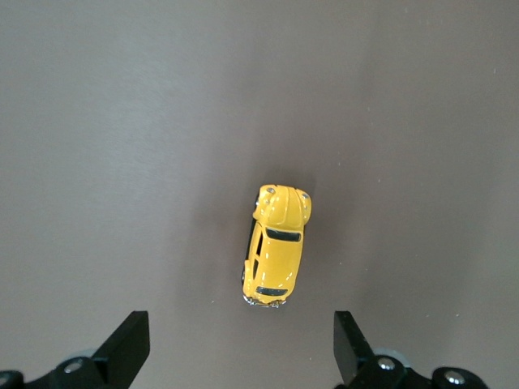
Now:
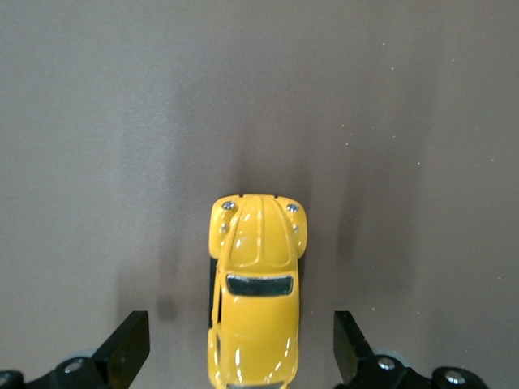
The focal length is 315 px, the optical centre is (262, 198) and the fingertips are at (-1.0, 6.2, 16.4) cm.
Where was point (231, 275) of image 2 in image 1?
[268, 228]
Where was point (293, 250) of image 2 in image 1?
[302, 220]
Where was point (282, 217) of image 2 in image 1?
[299, 200]
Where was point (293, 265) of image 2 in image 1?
[301, 228]
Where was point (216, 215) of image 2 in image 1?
[263, 194]
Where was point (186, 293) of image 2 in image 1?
[232, 236]
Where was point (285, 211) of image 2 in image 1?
[300, 197]
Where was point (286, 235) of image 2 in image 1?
[300, 210]
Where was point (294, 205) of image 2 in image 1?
[305, 195]
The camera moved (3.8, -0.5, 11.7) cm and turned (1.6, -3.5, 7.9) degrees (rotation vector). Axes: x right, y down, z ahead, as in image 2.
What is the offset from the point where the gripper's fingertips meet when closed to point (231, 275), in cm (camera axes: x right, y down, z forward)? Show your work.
Match in image 1: (268, 228)
Lens distortion: small
With the camera's turn undone = (268, 228) rotated by (-1.6, 3.5, -7.9) degrees = (292, 235)
Parallax in x = 292 - 231 = 61 px
Pixels from centre = 292 - 262 = 30 px
Depth = (focal length × move right - pixels from centre × move ahead) / parallax = (315 × 3.8 - 30 × 11.7) / 61 = (1197 - 351) / 61 = 846 / 61 = 13.9 cm
Right of the camera = (x - centre x) × depth / focal length = (231 - 262) × 13.9 / 315 = -1.4 cm
Down from the camera = (y - centre y) × depth / focal length = (275 - 198) × 13.9 / 315 = 3.4 cm
Offset = (right, down, depth) - fingertips = (-1.4, 3.4, 13.9) - (-1.0, 6.2, 16.4) = (-0.4, -2.8, -2.5) cm
Between the fingers? no
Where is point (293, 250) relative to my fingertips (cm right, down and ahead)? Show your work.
Match in image 1: (302, 220)
Lens distortion: small
With the camera's turn undone = (302, 220) rotated by (-1.6, 3.5, -7.9) degrees = (325, 222)
Parallax in x = 325 - 293 = 32 px
Pixels from centre = 325 - 262 = 63 px
Depth = (focal length × move right - pixels from centre × move ahead) / parallax = (315 × 3.8 - 63 × 11.7) / 32 = (1197 - 737.1) / 32 = 459.9 / 32 = 14.4 cm
Right of the camera = (x - centre x) × depth / focal length = (293 - 262) × 14.4 / 315 = 1.4 cm
Down from the camera = (y - centre y) × depth / focal length = (250 - 198) × 14.4 / 315 = 2.4 cm
Offset = (right, down, depth) - fingertips = (1.4, 2.4, 14.4) - (-1.0, 6.2, 16.4) = (2.4, -3.8, -2.0) cm
Between the fingers? no
